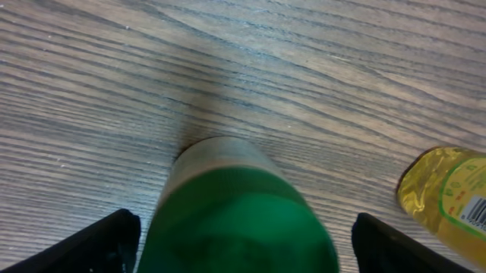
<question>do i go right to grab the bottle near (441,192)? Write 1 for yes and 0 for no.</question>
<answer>1</answer>
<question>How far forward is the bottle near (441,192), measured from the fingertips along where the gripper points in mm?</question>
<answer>approximately 49 millimeters</answer>
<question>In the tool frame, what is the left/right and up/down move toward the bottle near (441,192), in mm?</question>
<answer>right: 122 millimeters, down: 24 millimeters</answer>
